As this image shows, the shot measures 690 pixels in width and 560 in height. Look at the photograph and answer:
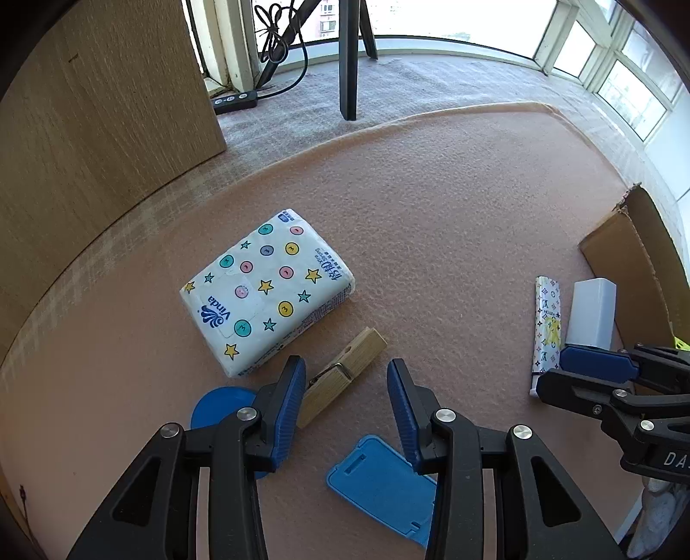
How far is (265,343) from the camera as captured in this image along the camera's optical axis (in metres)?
0.110

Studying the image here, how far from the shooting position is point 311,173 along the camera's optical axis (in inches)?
6.92

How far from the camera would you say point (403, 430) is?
85 mm

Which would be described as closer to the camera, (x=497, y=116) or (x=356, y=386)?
(x=356, y=386)

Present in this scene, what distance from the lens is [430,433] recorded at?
73 millimetres

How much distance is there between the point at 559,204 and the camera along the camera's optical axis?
18.8 centimetres

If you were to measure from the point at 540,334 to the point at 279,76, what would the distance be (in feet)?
1.241

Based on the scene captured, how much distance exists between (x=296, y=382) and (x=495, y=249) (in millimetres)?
153

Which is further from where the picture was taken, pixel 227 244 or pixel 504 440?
pixel 227 244

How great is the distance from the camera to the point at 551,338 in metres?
0.133

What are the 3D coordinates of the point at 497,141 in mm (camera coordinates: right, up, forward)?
(156, 159, 210)

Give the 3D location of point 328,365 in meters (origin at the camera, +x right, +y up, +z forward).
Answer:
(-0.009, -0.036, 0.131)

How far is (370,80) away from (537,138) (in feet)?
0.729

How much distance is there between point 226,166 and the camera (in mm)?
181

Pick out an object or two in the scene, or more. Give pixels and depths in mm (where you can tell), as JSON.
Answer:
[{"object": "tripod leg", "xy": [349, 60]}, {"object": "wooden clothespin", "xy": [345, 375], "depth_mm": 123}, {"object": "blue phone stand", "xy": [379, 481], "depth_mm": 109}, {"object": "wooden panel", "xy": [98, 111]}, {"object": "blue round lid", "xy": [220, 407], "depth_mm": 110}, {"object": "power strip", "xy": [234, 101], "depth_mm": 204}]

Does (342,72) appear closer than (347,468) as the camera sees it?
No

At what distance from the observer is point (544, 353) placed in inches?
5.17

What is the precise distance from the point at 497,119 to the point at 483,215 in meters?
0.182
